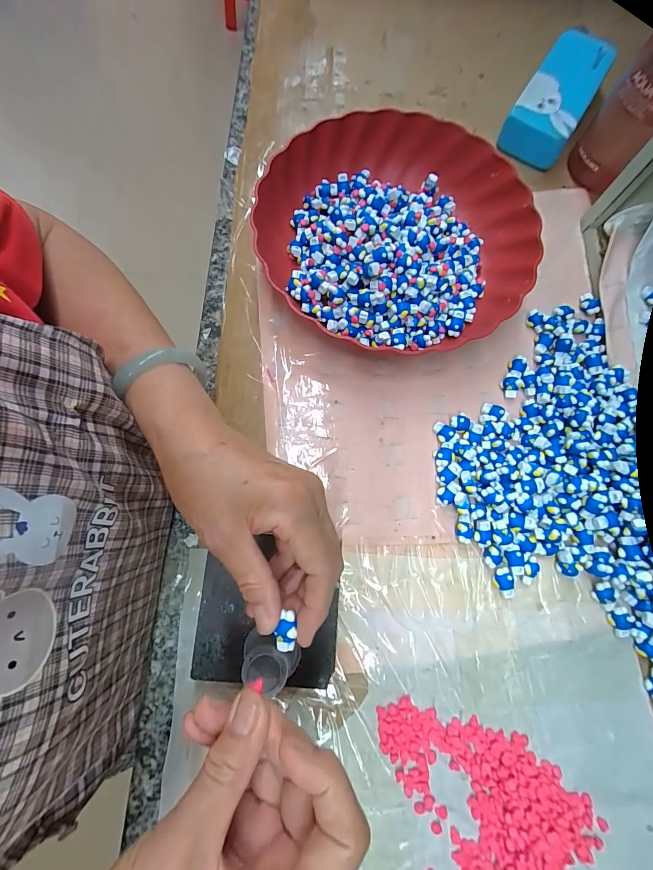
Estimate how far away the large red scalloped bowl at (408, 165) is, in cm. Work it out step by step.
Edge pixels: (252, 230), (541, 230)
True size ≈ 27.0 cm
Size in pixels = 541 - 252 = 289 px
Focal length ≈ 360 px
Distance = focal length * true size / size in pixels = 360 * 27.0 / 289 = 33.6 cm
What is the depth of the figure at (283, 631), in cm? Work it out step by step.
Edge pixels: (285, 609), (285, 652)
True size ≈ 2.3 cm
Size in pixels = 652 - 609 = 43 px
Distance = focal length * true size / size in pixels = 360 * 2.3 / 43 = 19.3 cm
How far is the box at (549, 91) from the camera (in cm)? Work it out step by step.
Edge pixels: (593, 35), (518, 161)
True size ≈ 16.3 cm
Size in pixels = sqrt((593 - 518)^2 + (161 - 35)^2) = 147 px
Distance = focal length * true size / size in pixels = 360 * 16.3 / 147 = 39.9 cm
